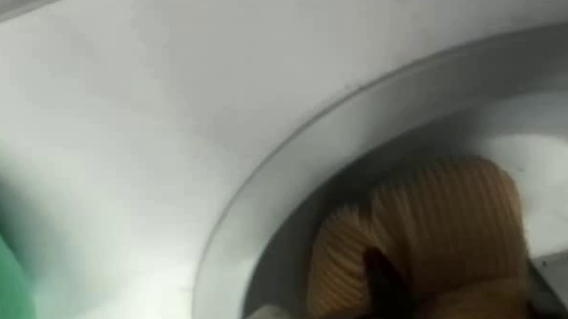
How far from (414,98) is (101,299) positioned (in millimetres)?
90

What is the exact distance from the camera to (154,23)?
4.86 inches

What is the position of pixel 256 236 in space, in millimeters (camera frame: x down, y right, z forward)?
(16, -5, 141)

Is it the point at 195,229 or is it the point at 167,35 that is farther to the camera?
the point at 195,229

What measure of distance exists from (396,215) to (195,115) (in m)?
0.042

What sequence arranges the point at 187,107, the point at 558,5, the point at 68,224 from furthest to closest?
the point at 68,224, the point at 187,107, the point at 558,5

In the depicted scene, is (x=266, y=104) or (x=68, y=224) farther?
(x=68, y=224)

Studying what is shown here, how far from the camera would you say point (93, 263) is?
157mm

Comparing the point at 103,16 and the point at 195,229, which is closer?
the point at 103,16

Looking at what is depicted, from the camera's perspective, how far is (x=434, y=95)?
0.118 meters

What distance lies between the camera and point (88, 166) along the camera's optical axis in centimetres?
14.2

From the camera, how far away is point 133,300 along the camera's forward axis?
0.162 meters

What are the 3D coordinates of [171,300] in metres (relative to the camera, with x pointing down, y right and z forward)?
(0.033, -0.026, 0.160)

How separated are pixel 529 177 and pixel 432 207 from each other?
0.064 feet

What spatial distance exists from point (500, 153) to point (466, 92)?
1.7 centimetres

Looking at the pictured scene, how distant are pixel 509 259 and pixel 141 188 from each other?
7.4 centimetres

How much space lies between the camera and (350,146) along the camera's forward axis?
0.413 feet

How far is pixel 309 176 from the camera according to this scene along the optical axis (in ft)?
0.430

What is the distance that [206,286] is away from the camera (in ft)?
0.495

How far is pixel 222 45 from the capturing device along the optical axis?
0.404ft

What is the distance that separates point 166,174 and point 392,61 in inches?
2.00

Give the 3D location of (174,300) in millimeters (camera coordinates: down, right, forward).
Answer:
(32, -25, 160)

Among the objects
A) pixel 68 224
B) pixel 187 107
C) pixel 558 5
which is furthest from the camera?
pixel 68 224
